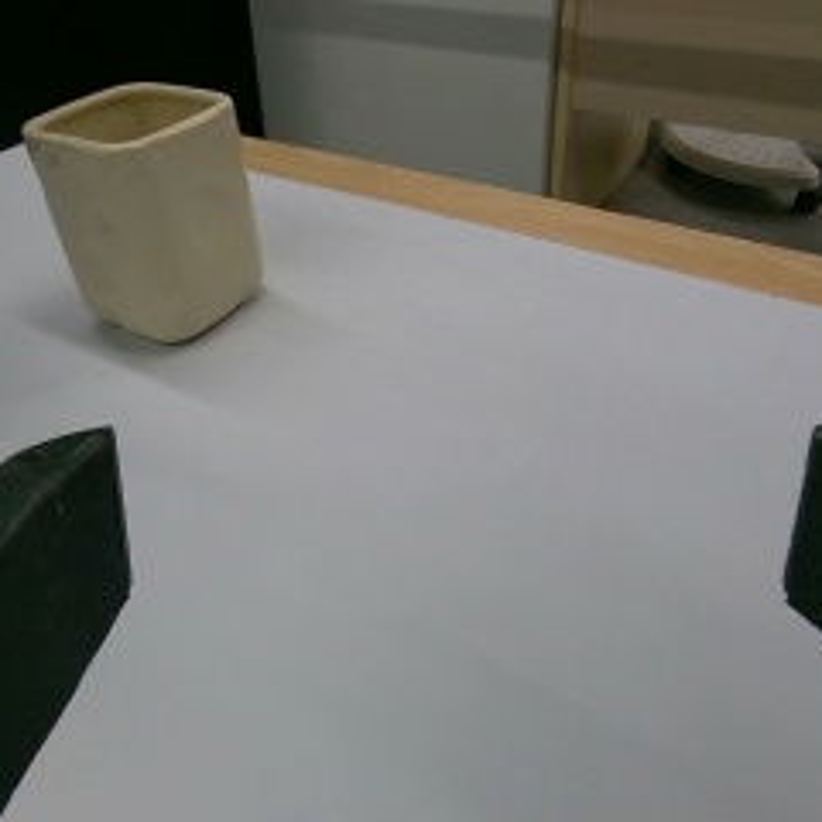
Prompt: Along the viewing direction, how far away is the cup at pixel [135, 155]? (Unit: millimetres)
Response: 319 mm

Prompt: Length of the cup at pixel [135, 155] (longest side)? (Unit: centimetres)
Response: 13 cm

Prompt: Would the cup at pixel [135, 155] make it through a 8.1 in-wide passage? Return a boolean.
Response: true

